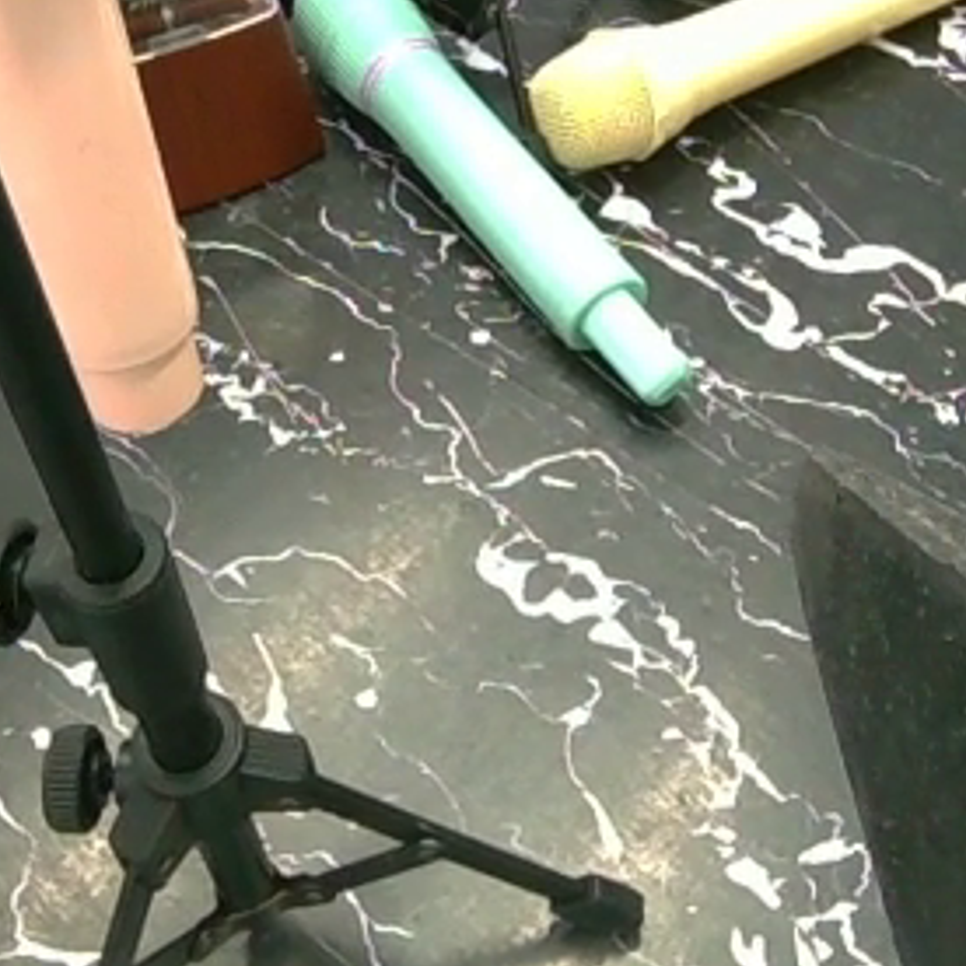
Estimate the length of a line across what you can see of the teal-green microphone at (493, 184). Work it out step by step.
True size ≈ 3.2 cm
Endpoints: (459, 216), (526, 155)
Apparent size = sqrt((526 - 459)^2 + (216 - 155)^2) = 91 px
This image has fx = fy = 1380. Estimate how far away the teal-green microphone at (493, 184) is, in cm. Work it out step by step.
Depth = focal length * true size / apparent size = 1380 * 3.2 / 91 = 48.5 cm
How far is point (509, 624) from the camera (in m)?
0.393
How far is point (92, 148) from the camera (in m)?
0.239
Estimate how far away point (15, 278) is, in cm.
17.3
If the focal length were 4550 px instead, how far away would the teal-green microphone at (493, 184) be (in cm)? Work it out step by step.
Depth = focal length * true size / apparent size = 4550 * 3.2 / 91 = 160.0 cm
